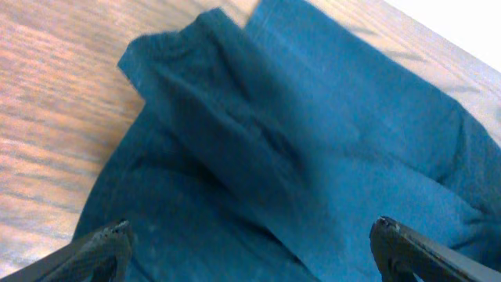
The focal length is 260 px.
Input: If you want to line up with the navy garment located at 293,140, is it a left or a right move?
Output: Pretty sure it's right.
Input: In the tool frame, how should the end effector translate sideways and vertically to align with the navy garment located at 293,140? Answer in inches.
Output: Shift 1.3 in to the right and 0.8 in down.
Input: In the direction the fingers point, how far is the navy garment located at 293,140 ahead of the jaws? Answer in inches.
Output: Close to 4.7 in.
